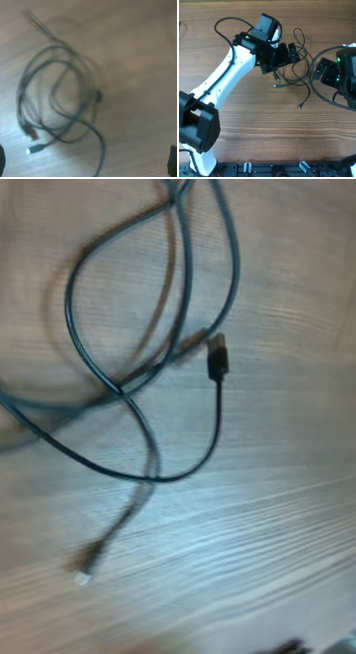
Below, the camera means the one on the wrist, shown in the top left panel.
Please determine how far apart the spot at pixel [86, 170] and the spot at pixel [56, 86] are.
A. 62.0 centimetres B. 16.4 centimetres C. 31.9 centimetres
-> B
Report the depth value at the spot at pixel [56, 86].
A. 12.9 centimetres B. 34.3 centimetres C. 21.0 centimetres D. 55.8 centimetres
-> B
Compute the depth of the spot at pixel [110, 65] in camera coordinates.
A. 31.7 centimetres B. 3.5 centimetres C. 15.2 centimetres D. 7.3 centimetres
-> A
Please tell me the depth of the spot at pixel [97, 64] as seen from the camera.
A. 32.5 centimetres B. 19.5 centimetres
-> A
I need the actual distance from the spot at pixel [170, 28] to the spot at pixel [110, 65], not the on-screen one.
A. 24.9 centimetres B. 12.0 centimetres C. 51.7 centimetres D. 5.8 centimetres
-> B
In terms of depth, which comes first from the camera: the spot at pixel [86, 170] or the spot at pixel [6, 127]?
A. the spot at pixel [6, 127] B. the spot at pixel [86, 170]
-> B
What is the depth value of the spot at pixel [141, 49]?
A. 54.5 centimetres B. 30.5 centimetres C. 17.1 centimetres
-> B
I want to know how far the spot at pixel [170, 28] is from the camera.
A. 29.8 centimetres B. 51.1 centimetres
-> A
